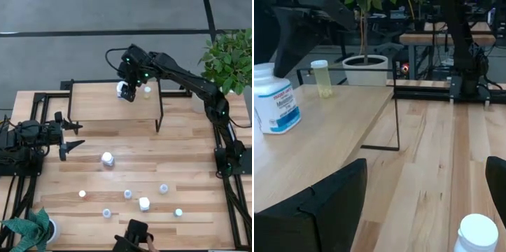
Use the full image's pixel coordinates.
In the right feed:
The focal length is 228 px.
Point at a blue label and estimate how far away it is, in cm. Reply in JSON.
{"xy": [285, 122], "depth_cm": 29.7}
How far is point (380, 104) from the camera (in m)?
0.37
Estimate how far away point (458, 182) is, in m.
0.41
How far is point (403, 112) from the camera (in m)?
0.67
